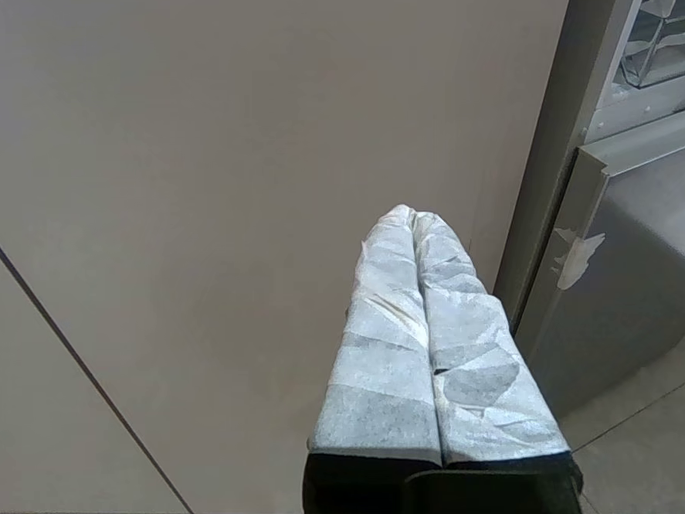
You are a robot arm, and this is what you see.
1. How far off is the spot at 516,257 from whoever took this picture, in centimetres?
76.4
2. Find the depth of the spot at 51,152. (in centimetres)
29.8
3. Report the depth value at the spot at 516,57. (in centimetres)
44.1
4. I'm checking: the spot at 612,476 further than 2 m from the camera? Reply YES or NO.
NO.
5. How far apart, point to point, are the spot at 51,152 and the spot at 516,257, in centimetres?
64.4
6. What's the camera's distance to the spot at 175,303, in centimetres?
41.1
